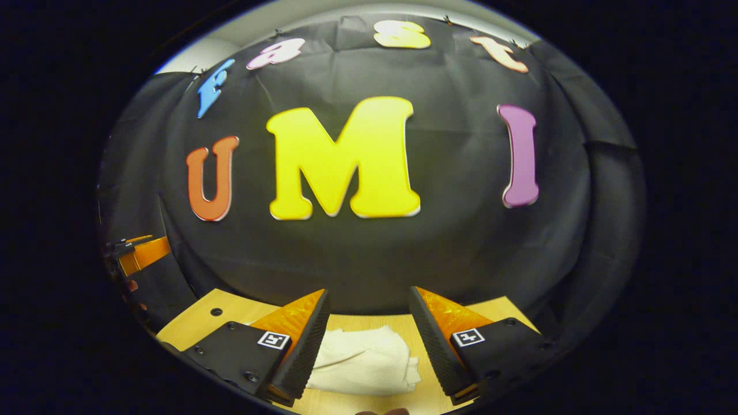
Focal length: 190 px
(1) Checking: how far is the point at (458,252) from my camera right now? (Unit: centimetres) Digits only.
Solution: 41.7
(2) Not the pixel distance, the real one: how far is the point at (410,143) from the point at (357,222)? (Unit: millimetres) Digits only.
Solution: 236
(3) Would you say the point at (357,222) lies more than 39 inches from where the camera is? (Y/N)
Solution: N.
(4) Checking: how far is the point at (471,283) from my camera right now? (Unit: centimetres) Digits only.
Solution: 43.5
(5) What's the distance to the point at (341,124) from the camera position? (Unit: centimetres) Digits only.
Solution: 39.0
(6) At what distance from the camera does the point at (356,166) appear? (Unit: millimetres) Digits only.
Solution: 401
